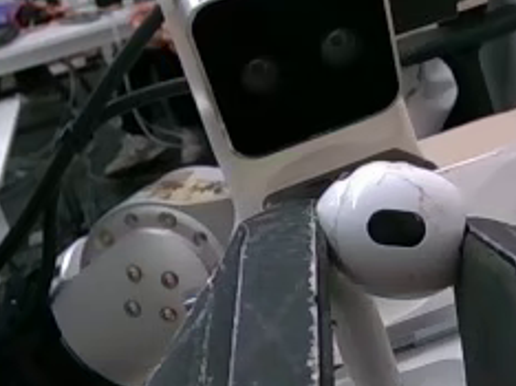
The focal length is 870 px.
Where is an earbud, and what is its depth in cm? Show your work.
Pixel: (393, 215)
Edges: (392, 164), (392, 296)
Apparent span = 296 - 164 = 132 px
Real span: about 1.5 cm
Distance from the camera = focal length * real span / apparent span = 870 * 1.5 / 132 = 9.9 cm
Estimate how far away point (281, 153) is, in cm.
18.3
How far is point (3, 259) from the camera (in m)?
0.270
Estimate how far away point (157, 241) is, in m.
0.261
